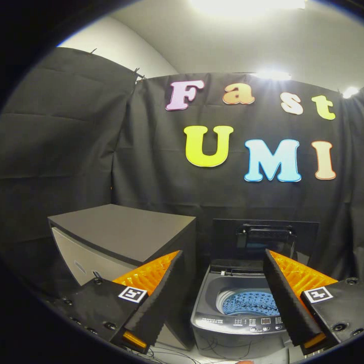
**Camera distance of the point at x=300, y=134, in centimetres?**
Looks like 87.7 centimetres.

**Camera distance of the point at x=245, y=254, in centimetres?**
Looks like 47.8 centimetres.

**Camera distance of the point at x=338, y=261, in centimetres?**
Looks like 65.6 centimetres.

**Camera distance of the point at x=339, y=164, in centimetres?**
Looks like 75.4 centimetres.

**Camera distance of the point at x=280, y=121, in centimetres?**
Looks like 93.0 centimetres.

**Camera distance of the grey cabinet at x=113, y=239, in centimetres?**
Looks like 32.9 centimetres.

